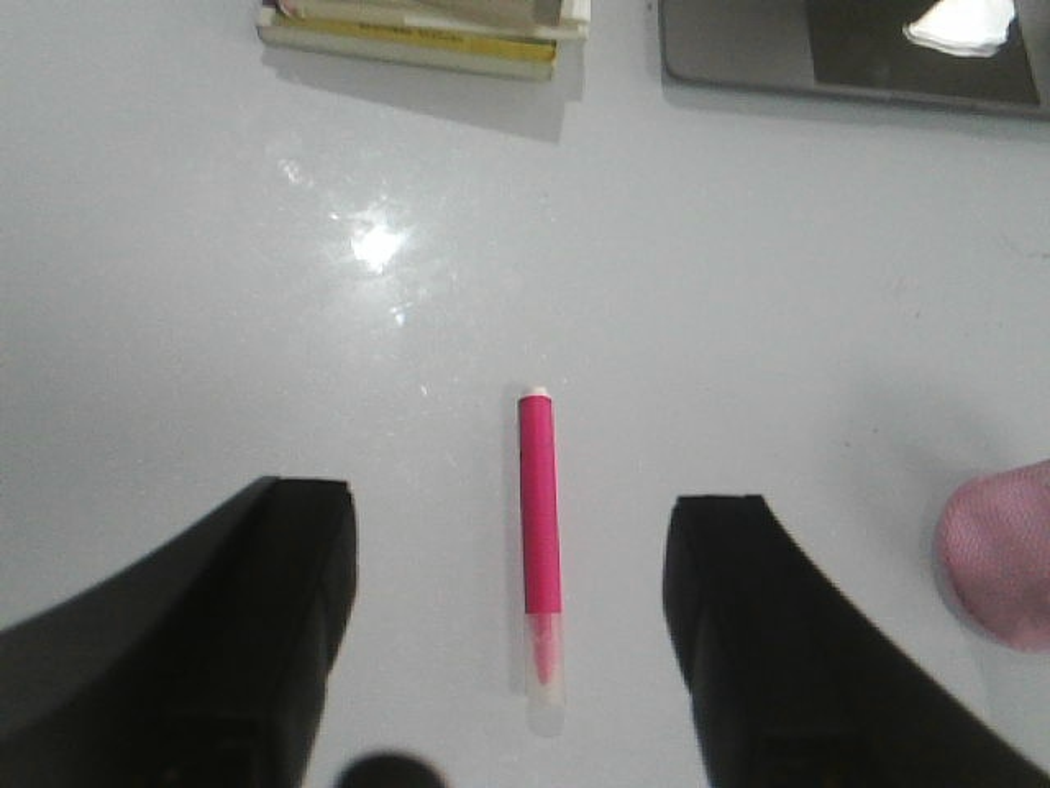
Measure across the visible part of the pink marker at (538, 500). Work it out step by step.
Physical size ≈ 12.9 cm
Edges: (534, 390), (547, 704)
Size in the image = √((547 - 534)² + (704 - 390)²) = 314 px
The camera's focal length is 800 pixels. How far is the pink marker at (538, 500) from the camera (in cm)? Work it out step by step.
Depth = focal length × physical size / size in the image = 800 × 12.9 / 314 = 32.9 cm
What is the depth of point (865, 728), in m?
0.072
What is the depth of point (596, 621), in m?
0.341
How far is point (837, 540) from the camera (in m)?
0.367
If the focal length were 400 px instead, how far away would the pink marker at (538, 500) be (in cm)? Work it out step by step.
Depth = focal length × physical size / size in the image = 400 × 12.9 / 314 = 16.4 cm
